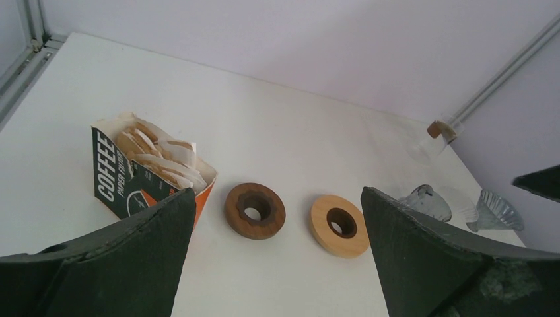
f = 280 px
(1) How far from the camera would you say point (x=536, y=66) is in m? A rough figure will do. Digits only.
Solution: 0.81
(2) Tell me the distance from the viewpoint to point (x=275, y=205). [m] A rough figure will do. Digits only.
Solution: 0.47
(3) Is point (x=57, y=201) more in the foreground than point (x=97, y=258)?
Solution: no
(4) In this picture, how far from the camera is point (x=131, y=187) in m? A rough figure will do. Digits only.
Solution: 0.33
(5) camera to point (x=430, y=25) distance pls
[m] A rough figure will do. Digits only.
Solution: 0.72
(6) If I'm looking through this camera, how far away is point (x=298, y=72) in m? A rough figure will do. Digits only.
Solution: 0.77
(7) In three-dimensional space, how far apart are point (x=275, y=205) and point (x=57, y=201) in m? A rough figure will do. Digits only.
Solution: 0.30
